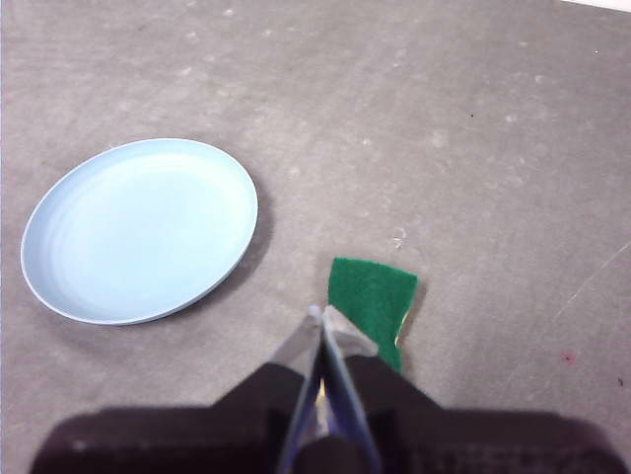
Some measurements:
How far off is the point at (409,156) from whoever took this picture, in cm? ~46 centimetres
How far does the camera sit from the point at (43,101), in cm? ~53 centimetres
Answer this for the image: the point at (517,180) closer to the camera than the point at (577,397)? no
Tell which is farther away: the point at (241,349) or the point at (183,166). the point at (183,166)
